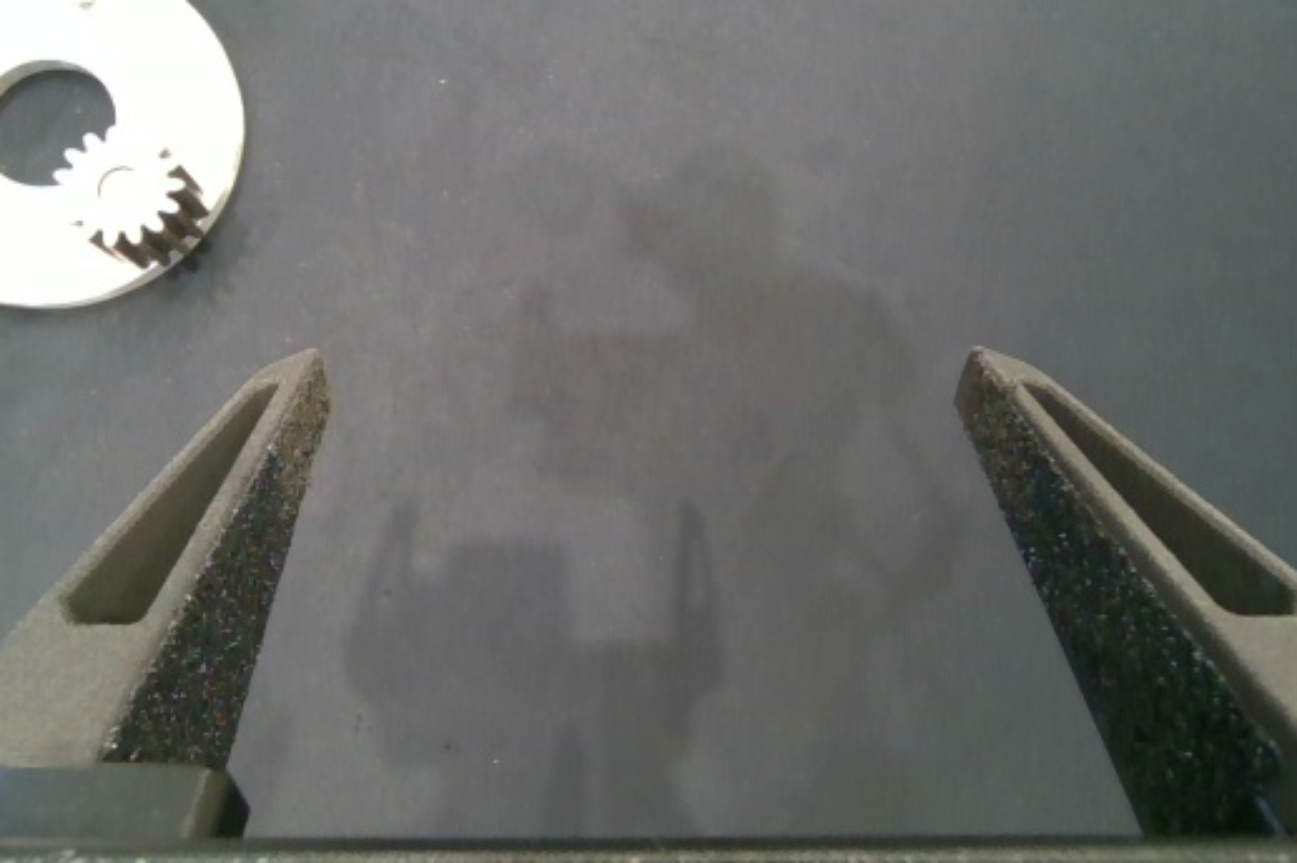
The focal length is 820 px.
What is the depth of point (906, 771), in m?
0.293
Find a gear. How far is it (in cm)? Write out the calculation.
Location: (141, 209)
Edges: (84, 145), (179, 251)
Size in pixels = √((179 − 84)² + (251 − 145)²) = 142 px
Physical size ≈ 5.3 cm
Distance = focal length × physical size ÷ size in pixels = 820 × 5.3 ÷ 142 = 30.6 cm
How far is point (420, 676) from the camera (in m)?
0.286
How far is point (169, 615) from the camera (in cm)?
7.7
